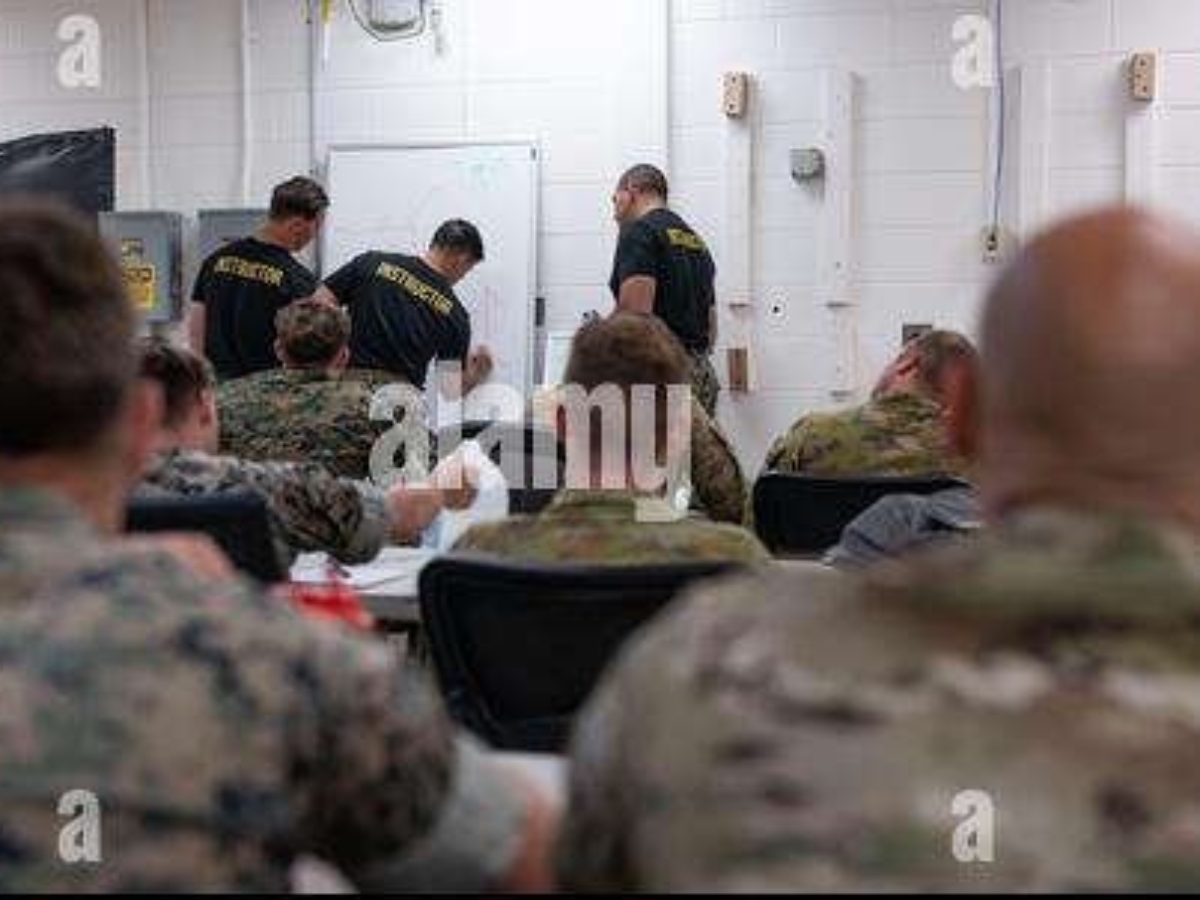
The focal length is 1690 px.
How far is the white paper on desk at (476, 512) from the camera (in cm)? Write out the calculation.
Edge pixels: (475, 440), (425, 547)
Real size ≈ 25.3 cm
Size in pixels = √((475 - 425)² + (547 - 440)²) = 118 px
Distance = focal length × real size / size in pixels = 1690 × 25.3 / 118 = 362.3 cm
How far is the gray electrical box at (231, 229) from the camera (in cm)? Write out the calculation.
Edge pixels: (195, 218), (265, 218)
Real size ≈ 29.1 cm
Size in pixels = 265 - 195 = 70 px
Distance = focal length × real size / size in pixels = 1690 × 29.1 / 70 = 702.6 cm
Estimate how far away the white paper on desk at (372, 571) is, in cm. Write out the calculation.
Edge pixels: (290, 571), (428, 560)
Real size ≈ 24.1 cm
Size in pixels = √((428 - 290)² + (571 - 560)²) = 138 px
Distance = focal length × real size / size in pixels = 1690 × 24.1 / 138 = 295.1 cm
